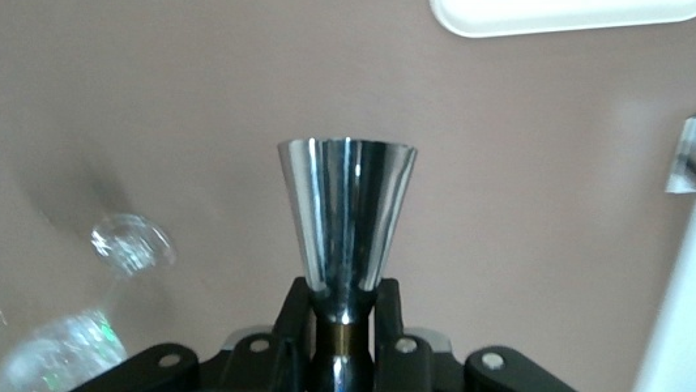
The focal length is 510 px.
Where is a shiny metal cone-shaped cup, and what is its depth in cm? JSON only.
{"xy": [348, 183], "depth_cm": 13.2}
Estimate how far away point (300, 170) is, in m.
0.136
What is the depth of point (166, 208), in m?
0.448
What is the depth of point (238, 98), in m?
0.400
